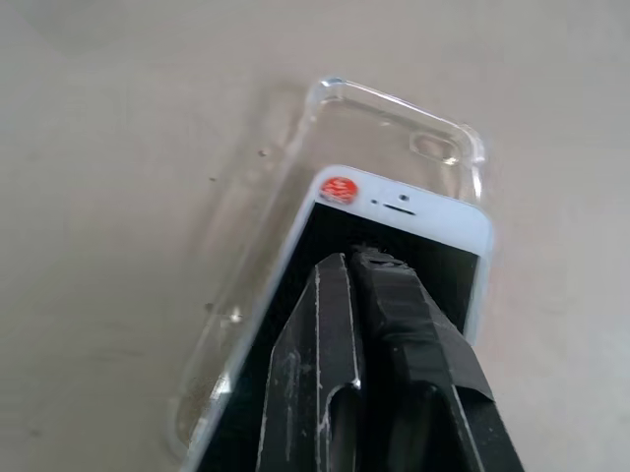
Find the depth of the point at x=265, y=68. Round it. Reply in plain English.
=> Roughly 13 cm.
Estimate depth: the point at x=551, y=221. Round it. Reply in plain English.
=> The point at x=551, y=221 sits about 12 cm away.
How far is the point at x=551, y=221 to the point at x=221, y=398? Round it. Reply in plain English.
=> The distance is about 11 cm.
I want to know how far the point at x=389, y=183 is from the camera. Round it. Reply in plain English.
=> I'd say 11 cm.
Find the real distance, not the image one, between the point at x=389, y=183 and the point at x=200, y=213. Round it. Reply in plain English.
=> They're about 5 cm apart.
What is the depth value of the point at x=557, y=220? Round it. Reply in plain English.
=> Looks like 12 cm.
